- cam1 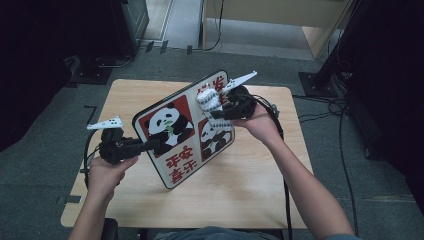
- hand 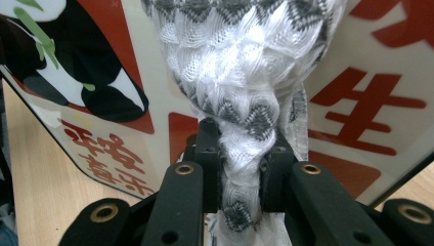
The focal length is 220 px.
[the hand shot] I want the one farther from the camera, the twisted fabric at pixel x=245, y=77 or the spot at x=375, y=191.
the spot at x=375, y=191
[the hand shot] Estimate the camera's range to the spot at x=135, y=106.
15.3 centimeters
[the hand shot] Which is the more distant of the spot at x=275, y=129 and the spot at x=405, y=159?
the spot at x=405, y=159
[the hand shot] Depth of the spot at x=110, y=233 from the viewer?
5.1 centimeters
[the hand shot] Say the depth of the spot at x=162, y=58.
11.6 centimeters
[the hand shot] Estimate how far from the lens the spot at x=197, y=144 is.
8.0 centimeters
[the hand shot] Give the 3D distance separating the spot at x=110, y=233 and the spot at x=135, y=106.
11.3 centimeters
